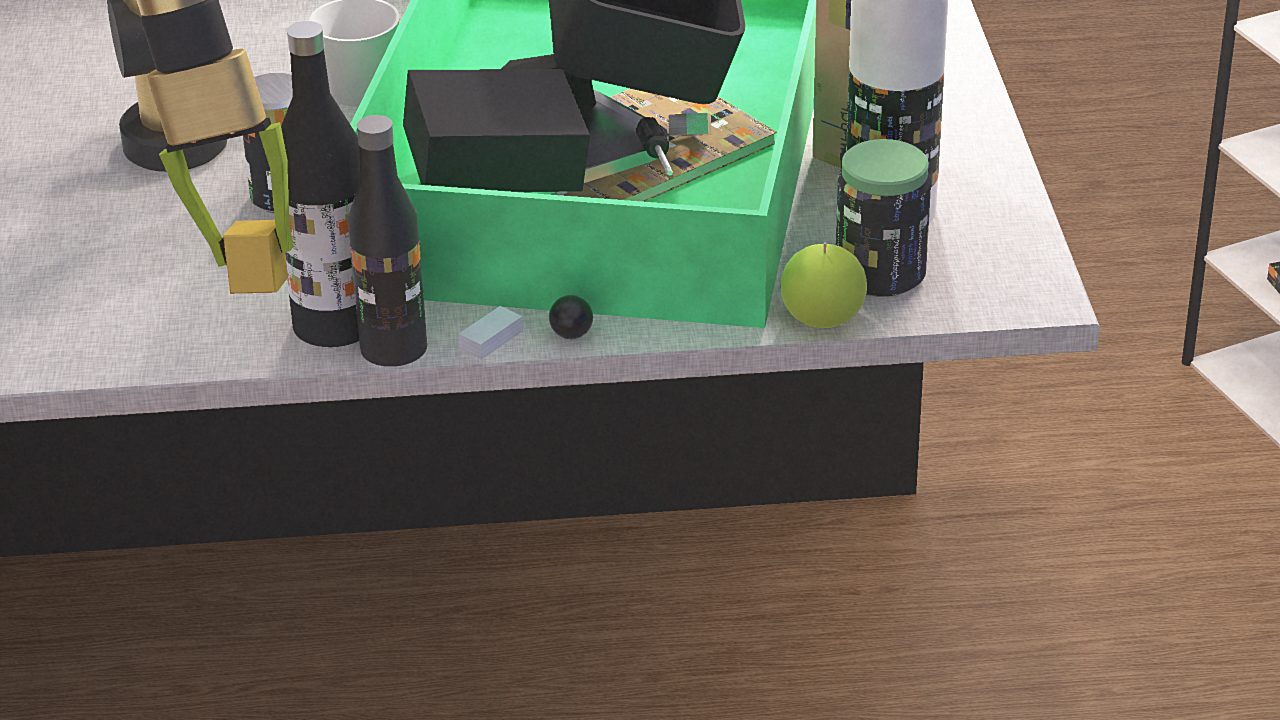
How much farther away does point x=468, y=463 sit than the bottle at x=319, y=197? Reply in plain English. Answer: Point x=468, y=463 is 1.15 meters farther back.
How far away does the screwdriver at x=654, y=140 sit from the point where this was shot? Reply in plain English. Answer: Around 2.48 meters.
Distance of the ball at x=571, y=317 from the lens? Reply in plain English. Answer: Roughly 2.37 meters from the viewpoint.
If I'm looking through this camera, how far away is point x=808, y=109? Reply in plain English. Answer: Somewhere near 2.66 meters.
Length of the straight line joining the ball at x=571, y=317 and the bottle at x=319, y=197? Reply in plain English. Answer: roughly 0.25 meters
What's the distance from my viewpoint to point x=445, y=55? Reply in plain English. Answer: Depth: 2.80 meters.
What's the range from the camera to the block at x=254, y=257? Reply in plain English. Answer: The block at x=254, y=257 sits about 2.20 meters away.
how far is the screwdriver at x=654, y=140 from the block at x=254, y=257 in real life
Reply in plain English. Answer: Close to 0.45 meters.
